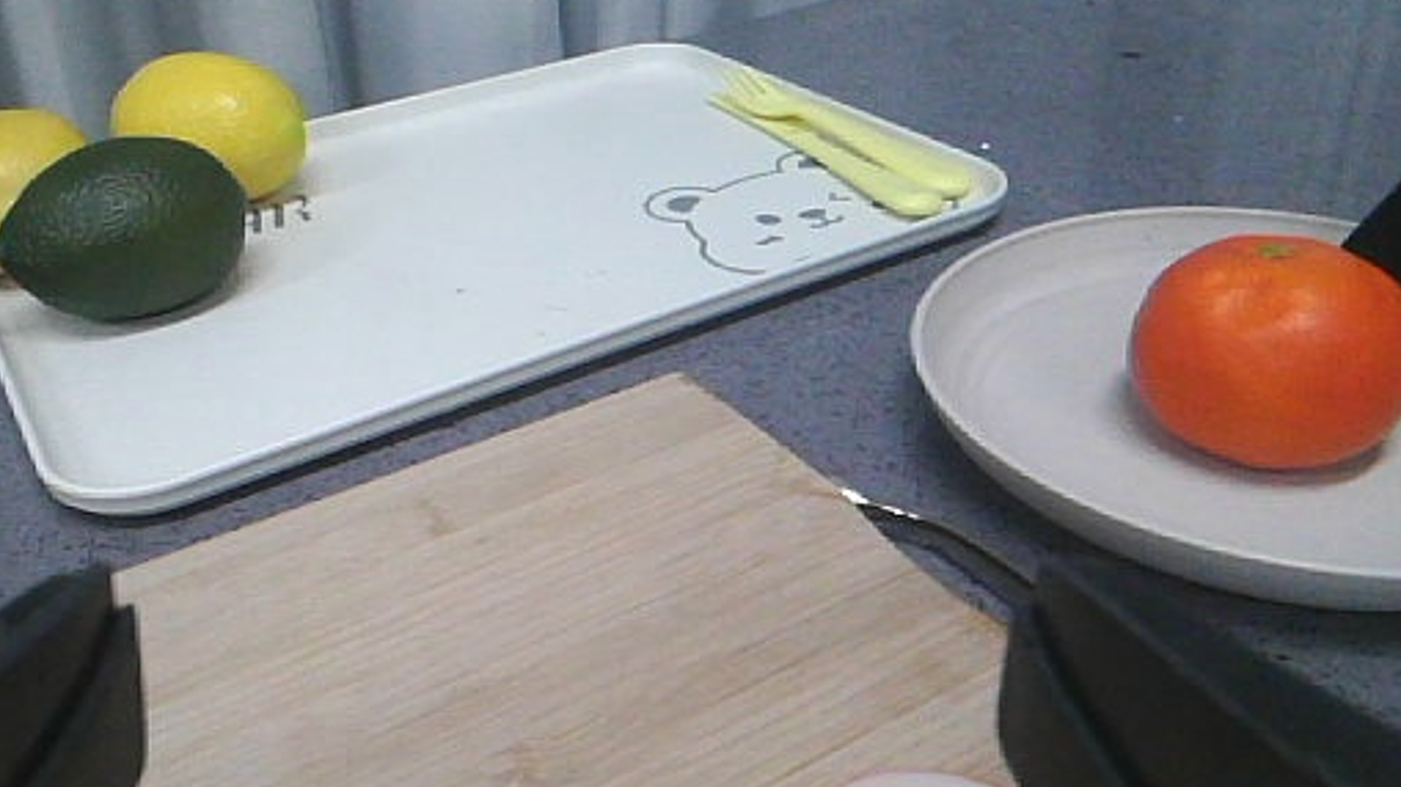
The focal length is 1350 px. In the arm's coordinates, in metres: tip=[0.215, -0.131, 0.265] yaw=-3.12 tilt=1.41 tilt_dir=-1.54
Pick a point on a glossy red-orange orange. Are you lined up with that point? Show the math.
Glossy red-orange orange: at (1278, 350)
Going straight down, the gripper lands: below the picture
Offset right in the picture ≈ 0.187 m
Offset up in the picture ≈ 0.226 m
Picture right, in the arm's axes = (cos(yaw), sin(yaw)) = (cos(-3.12), sin(-3.12)) = (-1.000, -0.022)
Picture up, in the arm's axes = (-sin(yaw), cos(yaw)) = (0.022, -1.000)
Move = offset right × picture right + offset up × picture up = 0.187 × (-1.000, -0.022) + 0.226 × (0.022, -1.000) = (-0.182, -0.230) m
Target = tip + move = (0.215, -0.131) + (-0.182, -0.230) = (0.033, -0.361) m
Length of the move = √((-0.182)² + (-0.230)²) = 0.293 m
Lined up (within 0.02 m)? 0.293 ≥ 0.02, so no
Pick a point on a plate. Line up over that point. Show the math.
Plate: at (1022, 328)
Going straight down, the gripper lands: below the picture
Offset right in the picture ≈ 0.151 m
Offset up in the picture ≈ 0.309 m
Picture right, in the arm's axes = (cos(yaw), sin(yaw)) = (cos(-3.12), sin(-3.12)) = (-1.000, -0.022)
Picture up, in the arm's axes = (-sin(yaw), cos(yaw)) = (0.022, -1.000)
Move = offset right × picture right + offset up × picture up = 0.151 × (-1.000, -0.022) + 0.309 × (0.022, -1.000) = (-0.144, -0.312) m
Target = tip + move = (0.215, -0.131) + (-0.144, -0.312) = (0.071, -0.443) m
Length of the move = √((-0.144)² + (-0.312)²) = 0.344 m
Lined up before moving (within 0.02 m)? 0.344 ≥ 0.02, so no
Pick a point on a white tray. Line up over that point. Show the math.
White tray: at (477, 235)
Going straight down, the gripper lands: below the picture
Offset right in the picture ≈ -0.036 m
Offset up in the picture ≈ 0.413 m
Picture right, in the arm's axes = (cos(yaw), sin(yaw)) = (cos(-3.12), sin(-3.12)) = (-1.000, -0.022)
Picture up, in the arm's axes = (-sin(yaw), cos(yaw)) = (0.022, -1.000)
Move = offset right × picture right + offset up × picture up = -0.036 × (-1.000, -0.022) + 0.413 × (0.022, -1.000) = (0.045, -0.412) m
Target = tip + move = (0.215, -0.131) + (0.045, -0.412) = (0.260, -0.543) m
Length of the move = √(0.045² + (-0.412)²) = 0.414 m
Lined up before moving (within 0.02 m)? 0.414 ≥ 0.02, so no
